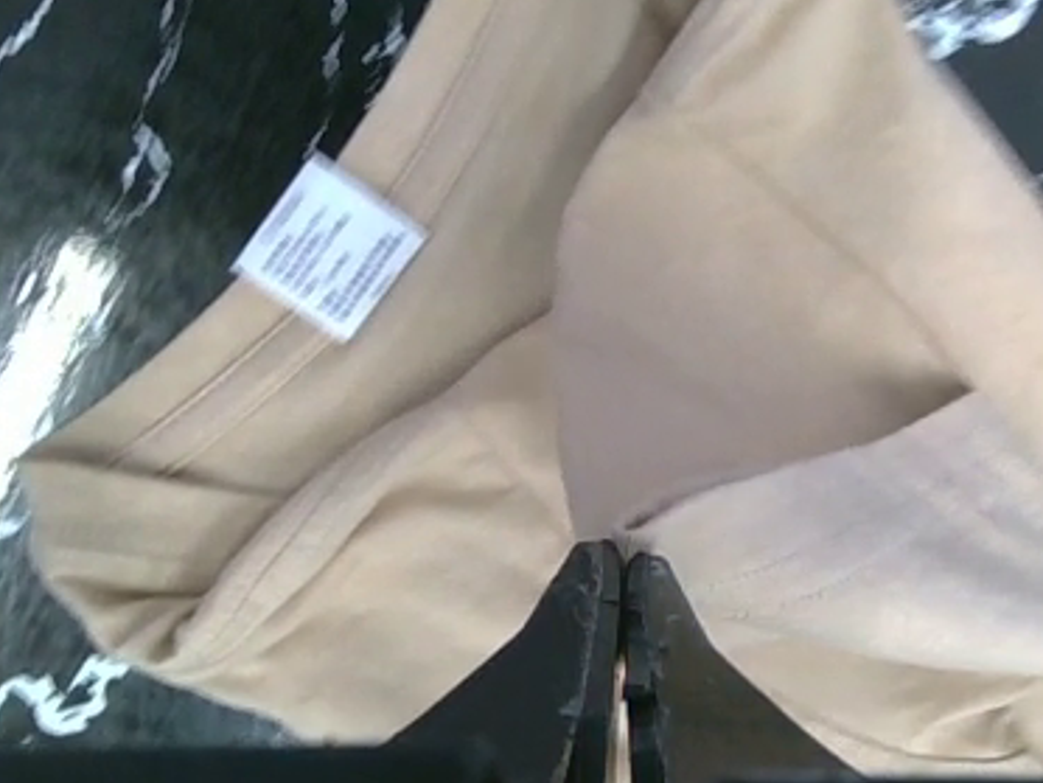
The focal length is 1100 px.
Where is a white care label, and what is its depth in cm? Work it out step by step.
Location: (335, 245)
Edges: (292, 305), (373, 190)
Size in pixels = sqrt((373 - 292)^2 + (305 - 190)^2) = 141 px
Real size: about 3.1 cm
Distance = focal length * real size / size in pixels = 1100 * 3.1 / 141 = 24.2 cm
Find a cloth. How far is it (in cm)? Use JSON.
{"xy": [744, 315], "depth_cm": 27.3}
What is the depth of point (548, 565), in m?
0.267
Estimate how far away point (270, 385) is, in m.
0.243
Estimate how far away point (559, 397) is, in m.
0.253
